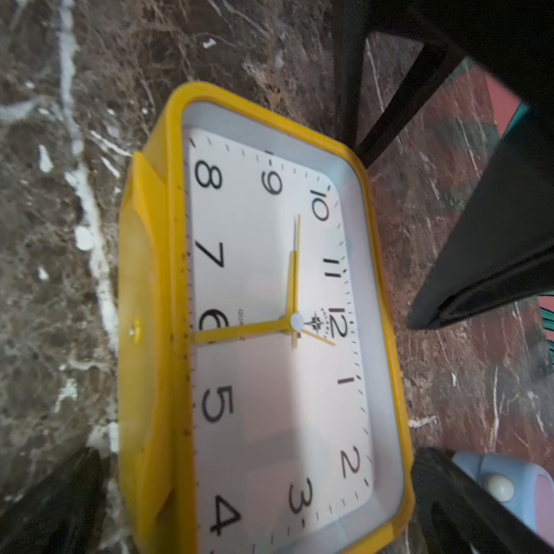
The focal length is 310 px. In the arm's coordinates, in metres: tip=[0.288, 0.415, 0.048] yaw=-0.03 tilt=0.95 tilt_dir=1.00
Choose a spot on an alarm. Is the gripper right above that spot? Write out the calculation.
Alarm: pixel (266, 454)
Going straight down, the gripper lands at: (252, 460)
Offset right in the picture ≈ 0.005 m
Offset up in the picture ≈ 0.001 m
Picture right, in the arm's axes = (cos(yaw), sin(yaw)) = (cos(-0.03), sin(-0.03)) = (1.000, -0.030)
Picture up, in the arm's axes = (-sin(yaw), cos(yaw)) = (0.030, 1.000)
Move = offset right * picture right + offset up * picture up = 0.005 * (1.000, -0.030) + 0.001 * (0.030, 1.000) = (0.005, 0.001) m
New position = tip + move = (0.288, 0.415) + (0.005, 0.001) = (0.293, 0.416) m
Length of the move = sqrt(0.005^2 + 0.001^2) = 0.005 m
Lined up (within 0.02 m)? 0.005 < 0.02, so yes
